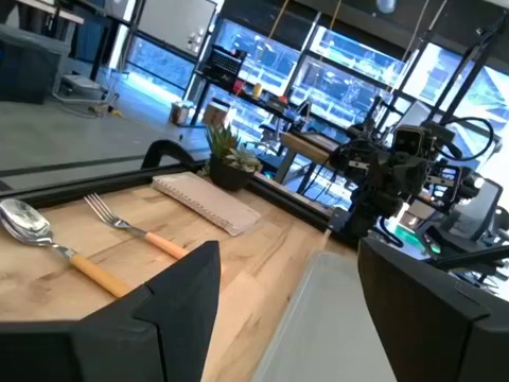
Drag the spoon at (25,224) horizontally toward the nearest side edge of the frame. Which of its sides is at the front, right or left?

Left

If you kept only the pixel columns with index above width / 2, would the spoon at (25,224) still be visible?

No

